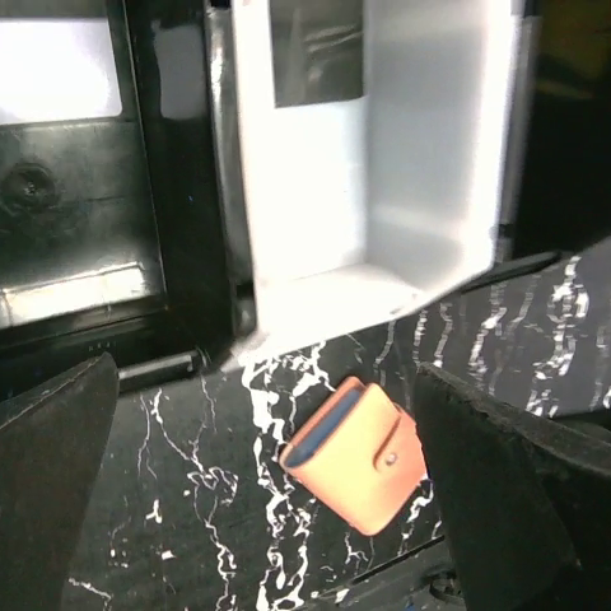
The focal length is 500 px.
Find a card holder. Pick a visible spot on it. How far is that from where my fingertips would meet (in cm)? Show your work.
Where the fingertips would meet: at (262, 372), depth ~ 14.9 cm
Card holder: at (355, 455), depth ~ 31.4 cm
Forward = object depth - fingertip depth = 31.4 - 14.9 = 16.5 cm
Right of the fingertips ~ 5.7 cm
Down from the fingertips ~ 7.3 cm
Total distance = sqrt(forward**2 + right**2 + down**2) = sqrt(16.5**2 + 5.7**2 + 7.3**2) = 18.9 cm
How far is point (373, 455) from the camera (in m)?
0.323
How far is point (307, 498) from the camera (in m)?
0.337
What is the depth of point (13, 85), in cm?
18.7
